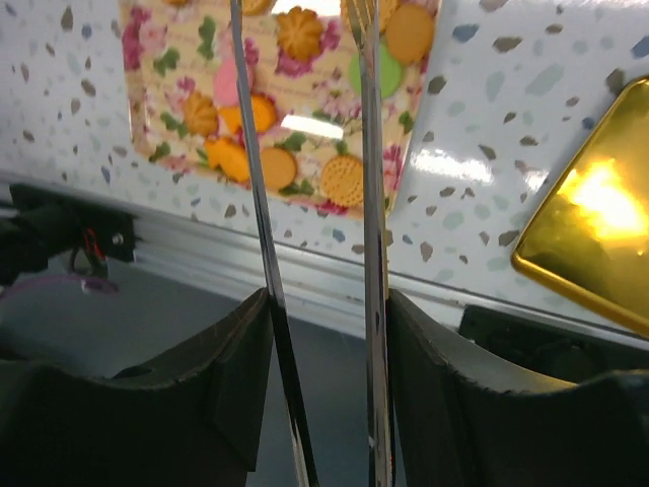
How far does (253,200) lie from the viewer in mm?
430

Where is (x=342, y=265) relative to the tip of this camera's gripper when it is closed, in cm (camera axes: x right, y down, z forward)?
(1.2, -0.1, 27.5)

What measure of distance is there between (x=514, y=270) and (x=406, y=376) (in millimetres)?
300

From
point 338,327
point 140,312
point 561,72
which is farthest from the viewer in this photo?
point 140,312

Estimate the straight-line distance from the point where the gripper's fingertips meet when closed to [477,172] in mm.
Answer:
245

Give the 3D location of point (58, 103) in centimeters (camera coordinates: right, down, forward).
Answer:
(-32.4, -17.2, 46.6)

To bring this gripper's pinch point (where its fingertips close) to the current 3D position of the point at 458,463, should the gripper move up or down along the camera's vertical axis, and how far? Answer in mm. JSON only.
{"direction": "down", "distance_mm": 18}

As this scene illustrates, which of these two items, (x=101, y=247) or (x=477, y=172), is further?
(x=101, y=247)

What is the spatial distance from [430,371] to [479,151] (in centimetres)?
29.5

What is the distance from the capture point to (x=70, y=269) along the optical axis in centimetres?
57.3

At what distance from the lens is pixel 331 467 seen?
553mm

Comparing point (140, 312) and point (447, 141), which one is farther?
point (140, 312)

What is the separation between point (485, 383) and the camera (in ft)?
0.20

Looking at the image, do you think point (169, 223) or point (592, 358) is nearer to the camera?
point (592, 358)

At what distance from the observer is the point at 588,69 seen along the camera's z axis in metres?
0.29

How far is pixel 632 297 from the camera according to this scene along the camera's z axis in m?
0.34

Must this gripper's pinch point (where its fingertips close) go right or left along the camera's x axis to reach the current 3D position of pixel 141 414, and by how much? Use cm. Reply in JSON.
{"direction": "left", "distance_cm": 2.2}

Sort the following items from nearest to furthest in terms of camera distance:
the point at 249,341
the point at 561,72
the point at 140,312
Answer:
the point at 249,341 < the point at 561,72 < the point at 140,312

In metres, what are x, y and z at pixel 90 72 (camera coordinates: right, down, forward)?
(-0.265, -0.194, 0.432)

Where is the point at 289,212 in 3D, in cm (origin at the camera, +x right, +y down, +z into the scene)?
(-4.5, -3.9, 42.1)

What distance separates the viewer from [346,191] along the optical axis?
1.225 ft

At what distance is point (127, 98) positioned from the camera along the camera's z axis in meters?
0.43

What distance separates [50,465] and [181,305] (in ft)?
1.73

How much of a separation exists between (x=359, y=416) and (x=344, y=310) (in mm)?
151

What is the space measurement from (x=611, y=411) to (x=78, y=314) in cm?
72.6

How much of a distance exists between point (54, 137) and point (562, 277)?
1.933 feet

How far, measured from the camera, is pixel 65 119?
472mm
